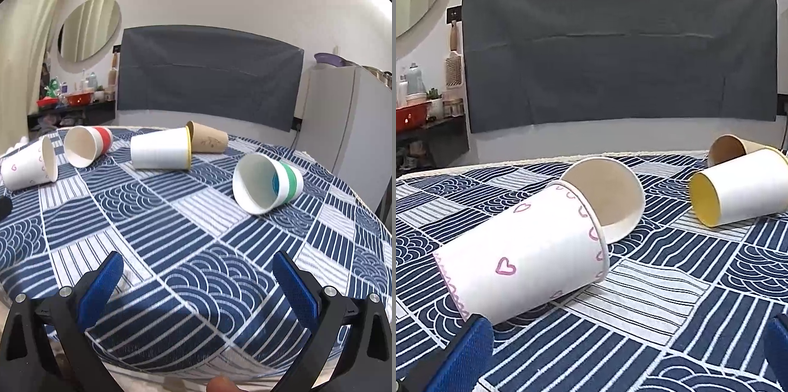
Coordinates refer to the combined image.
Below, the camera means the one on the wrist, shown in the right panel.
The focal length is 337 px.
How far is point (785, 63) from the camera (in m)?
1.131
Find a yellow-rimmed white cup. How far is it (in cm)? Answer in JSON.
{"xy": [742, 196], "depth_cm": 29.2}
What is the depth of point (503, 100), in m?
1.067
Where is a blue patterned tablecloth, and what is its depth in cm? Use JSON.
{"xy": [682, 359], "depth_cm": 16.3}
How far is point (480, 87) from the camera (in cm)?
103.9
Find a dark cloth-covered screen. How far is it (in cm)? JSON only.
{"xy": [622, 42], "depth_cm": 102.9}
